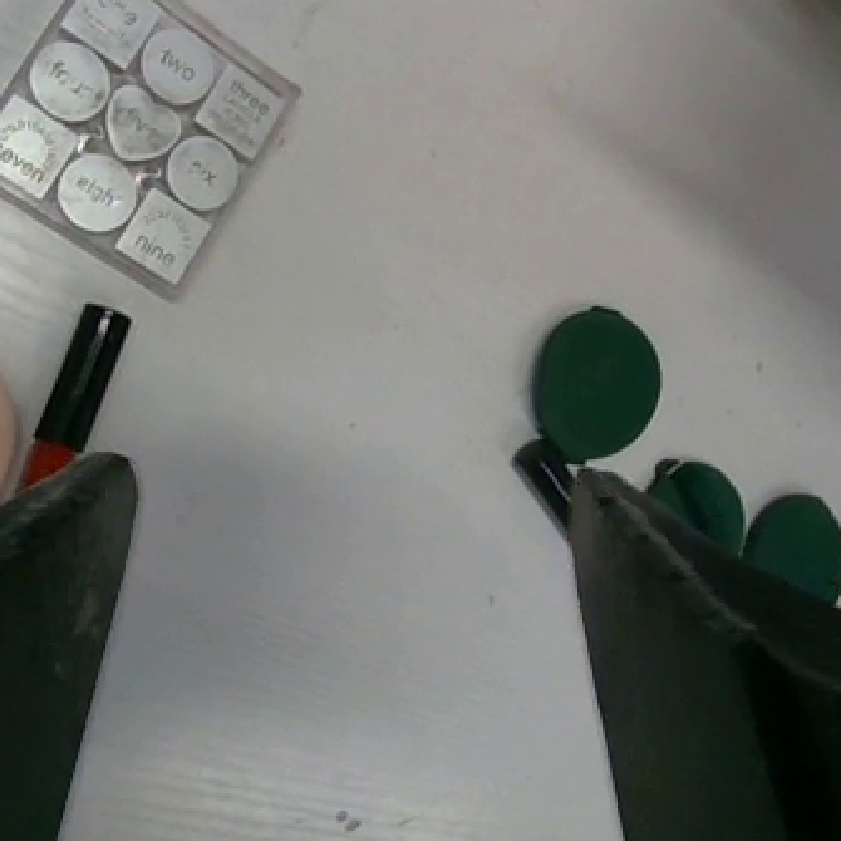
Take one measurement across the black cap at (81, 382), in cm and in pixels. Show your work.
Real size ≈ 3.7 cm
Opposite edges: (58, 442), (111, 309)
Size in pixels = √((111 − 58)² + (442 − 309)²) = 143 px
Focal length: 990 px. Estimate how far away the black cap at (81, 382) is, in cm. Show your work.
Distance from the camera = focal length × real size ÷ size in pixels = 990 × 3.7 ÷ 143 = 25.6 cm
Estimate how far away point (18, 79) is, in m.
0.26
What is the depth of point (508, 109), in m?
0.32
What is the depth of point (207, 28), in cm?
27.7
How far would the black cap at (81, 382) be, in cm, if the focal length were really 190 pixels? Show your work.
Distance from the camera = focal length × real size ÷ size in pixels = 190 × 3.7 ÷ 143 = 4.9 cm
